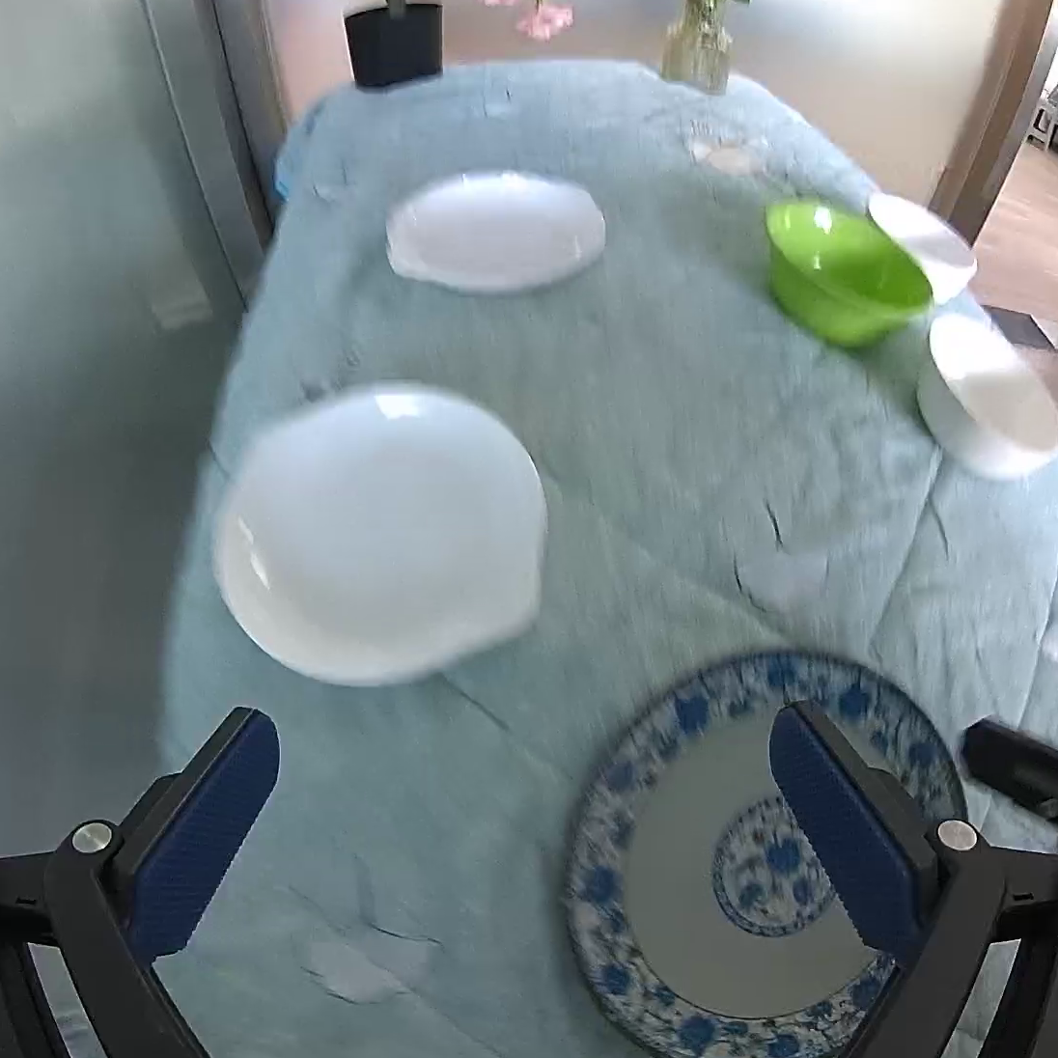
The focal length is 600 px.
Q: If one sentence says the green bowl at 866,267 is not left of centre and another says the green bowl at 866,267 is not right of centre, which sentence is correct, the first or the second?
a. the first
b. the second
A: a.
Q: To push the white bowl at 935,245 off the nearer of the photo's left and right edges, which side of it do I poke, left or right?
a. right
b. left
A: b.
